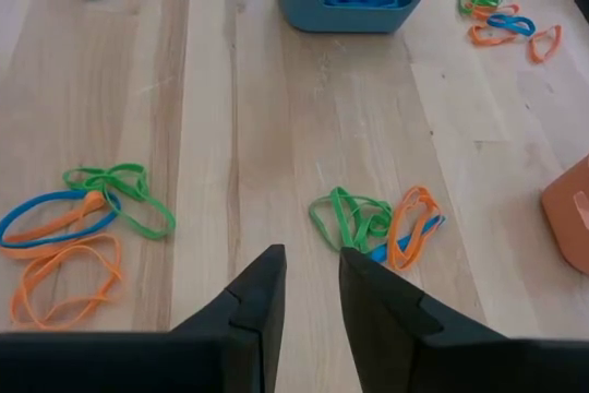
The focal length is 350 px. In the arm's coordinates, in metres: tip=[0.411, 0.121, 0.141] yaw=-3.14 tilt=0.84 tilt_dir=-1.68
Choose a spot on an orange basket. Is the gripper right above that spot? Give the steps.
Orange basket: at (587, 195)
Spot straight below the gripper: (270, 324)
Offset right in the image ≈ 0.248 m
Offset up in the image ≈ 0.097 m
Image right, in the arm's axes = (cos(yaw), sin(yaw)) = (cos(-3.14), sin(-3.14)) = (-1.000, -0.002)
Image up, in the arm's axes = (-sin(yaw), cos(yaw)) = (0.002, -1.000)
Move = offset right · image right + offset up · image up = 0.248 · (-1.000, -0.002) + 0.097 · (0.002, -1.000) = (-0.248, -0.097) m
New position = tip + move = (0.411, 0.121) + (-0.248, -0.097) = (0.163, 0.024) m
Distance to move = √((-0.248)² + (-0.097)²) = 0.266 m
Lined up (within 0.02 m)? 0.266 ≥ 0.02, so no
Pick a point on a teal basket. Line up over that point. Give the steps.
Teal basket: at (325, 22)
Spot straight below the gripper: (270, 324)
Offset right in the image ≈ 0.048 m
Offset up in the image ≈ 0.287 m
Image right, in the arm's axes = (cos(yaw), sin(yaw)) = (cos(-3.14), sin(-3.14)) = (-1.000, -0.002)
Image up, in the arm's axes = (-sin(yaw), cos(yaw)) = (0.002, -1.000)
Move = offset right · image right + offset up · image up = 0.048 · (-1.000, -0.002) + 0.287 · (0.002, -1.000) = (-0.047, -0.287) m
New position = tip + move = (0.411, 0.121) + (-0.047, -0.287) = (0.364, -0.166) m
Distance to move = √((-0.047)² + (-0.287)²) = 0.291 m
Lined up before the move (within 0.02 m)? 0.291 ≥ 0.02, so no
